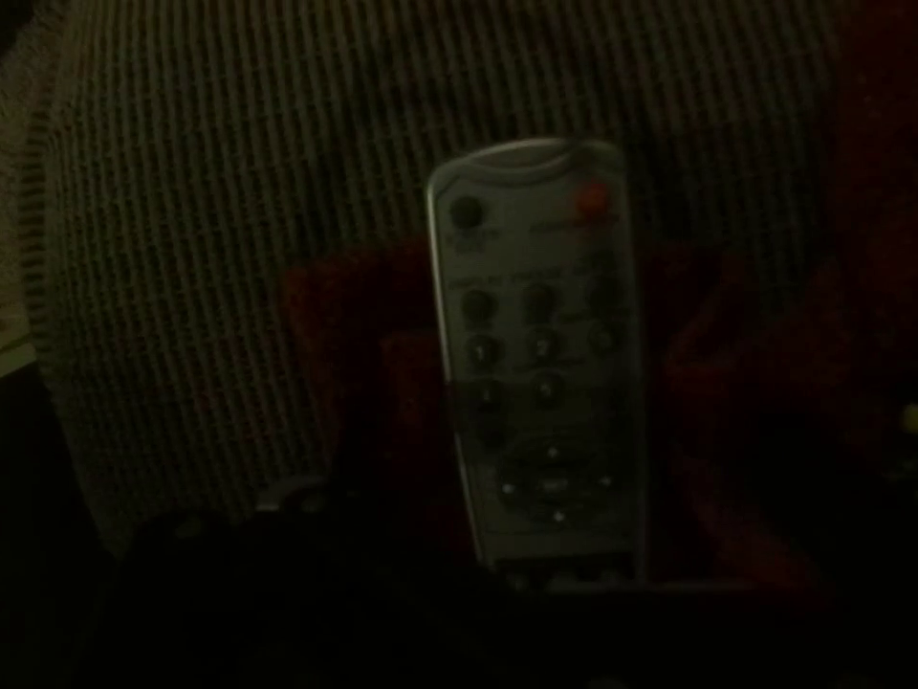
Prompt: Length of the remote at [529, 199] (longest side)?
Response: 8.9 cm

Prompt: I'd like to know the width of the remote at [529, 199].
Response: 4.2 cm

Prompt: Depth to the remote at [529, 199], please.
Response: 14.4 cm

